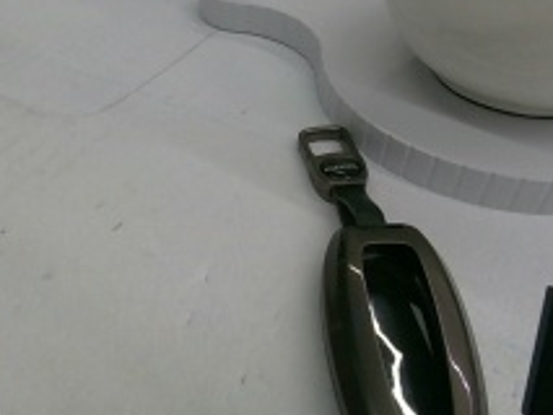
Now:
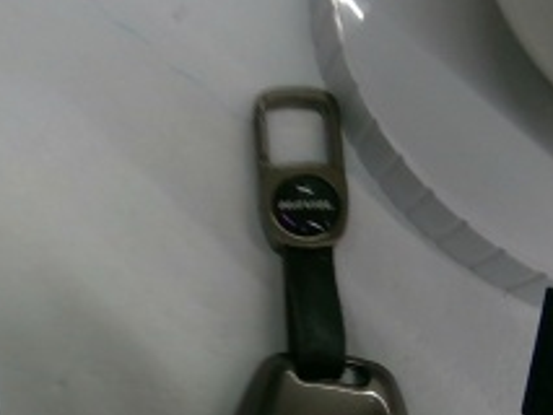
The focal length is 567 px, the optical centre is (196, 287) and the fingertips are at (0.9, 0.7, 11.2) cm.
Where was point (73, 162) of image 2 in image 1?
[195, 176]
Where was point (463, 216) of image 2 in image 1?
[446, 159]
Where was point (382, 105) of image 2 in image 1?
[373, 117]
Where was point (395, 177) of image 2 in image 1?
[390, 153]
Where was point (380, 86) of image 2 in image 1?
[368, 107]
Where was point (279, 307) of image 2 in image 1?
[337, 222]
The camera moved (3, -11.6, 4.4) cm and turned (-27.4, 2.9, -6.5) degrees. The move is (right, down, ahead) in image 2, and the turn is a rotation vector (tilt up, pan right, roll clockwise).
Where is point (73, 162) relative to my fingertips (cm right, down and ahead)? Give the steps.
Same point in image 1: (195, 176)
Lens distortion: small
Without the rotation = (195, 176) rotated by (27.4, -2.9, 6.5) degrees = (196, -164)
Shift in y = -164 - 162 = -326 px
Pixels from centre = -164 - 287 = -451 px
Depth = (focal length * move down - pixels from centre * move ahead) / shift = (567 * (-11.6) - (-451) * 4.4) / (-326) = (-6577.2 - (-1984.4)) / (-326) = -4592.8 / (-326) = 14.1 cm
Right of the camera = (x - centre x) * depth / focal length = (73 - 196) * 14.1 / 567 = -3.1 cm
Down from the camera = (y - centre y) * depth / focal length = (162 - 287) * 14.1 / 567 = -3.1 cm
From the fingertips = (right, down, depth) - fingertips = (-3.1, -3.1, 14.1) - (0.9, 0.7, 11.2) = (-4.0, -3.8, 2.9) cm
Between the fingers? no
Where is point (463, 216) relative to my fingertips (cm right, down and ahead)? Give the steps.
Same point in image 1: (446, 159)
Lens distortion: small
Without the rotation = (446, 159) rotated by (27.4, -2.9, 6.5) degrees = (503, -142)
Shift in y = -142 - 216 = -358 px
Pixels from centre = -142 - 287 = -429 px
Depth = (focal length * move down - pixels from centre * move ahead) / shift = (567 * (-11.6) - (-429) * 4.4) / (-358) = (-6577.2 - (-1887.6)) / (-358) = -4689.6 / (-358) = 13.1 cm
Right of the camera = (x - centre x) * depth / focal length = (463 - 196) * 13.1 / 567 = 6.2 cm
Down from the camera = (y - centre y) * depth / focal length = (216 - 287) * 13.1 / 567 = -1.6 cm
From the fingertips = (right, down, depth) - fingertips = (6.2, -1.6, 13.1) - (0.9, 0.7, 11.2) = (5.3, -2.3, 1.9) cm
Between the fingers? no
